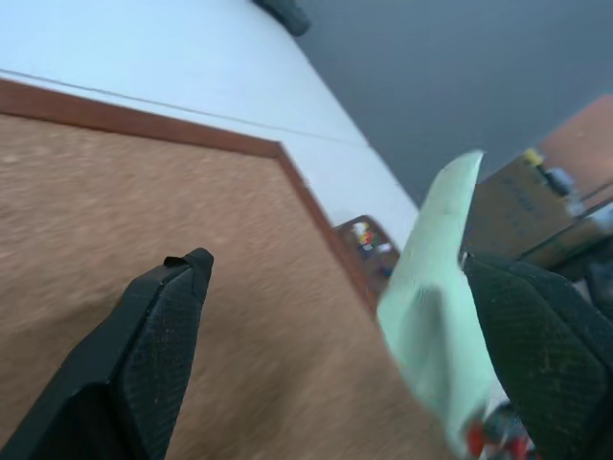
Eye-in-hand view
The camera's distance to the note @ [431, 306] comes out to 12 cm.
The distance of the note @ [431, 306] from pixel [183, 375] is about 7 cm.
Seen from the camera, pixel [208, 219] lies at a depth of 19 cm.
Between pixel [330, 416] and pixel [20, 379], the nearer to the camera turns out to be pixel [20, 379].
Of pixel [64, 187] and pixel [316, 302], the one farther from the camera is pixel [316, 302].
